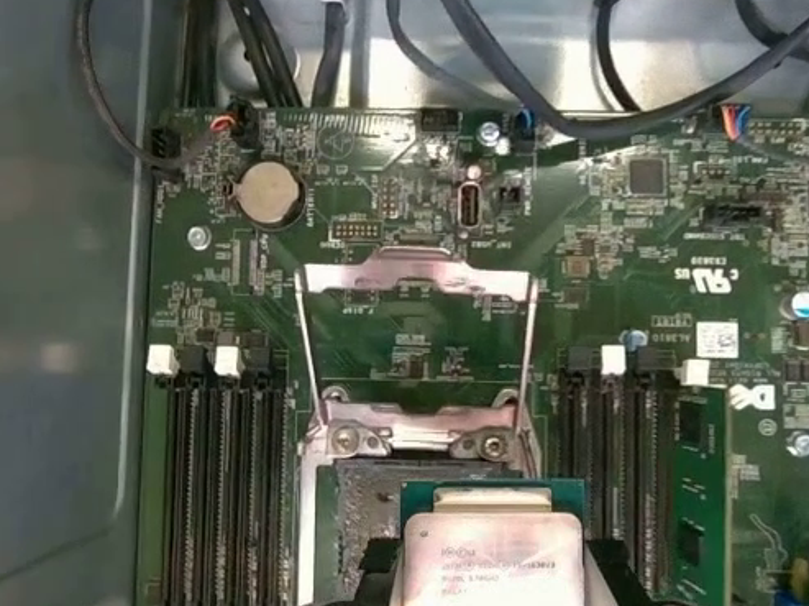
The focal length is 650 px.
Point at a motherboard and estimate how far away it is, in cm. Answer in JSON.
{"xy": [673, 319], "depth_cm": 20.9}
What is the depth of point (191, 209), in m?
0.214
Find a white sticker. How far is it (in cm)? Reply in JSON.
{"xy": [716, 337], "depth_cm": 20.8}
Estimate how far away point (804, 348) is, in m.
0.206
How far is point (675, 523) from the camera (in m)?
0.195
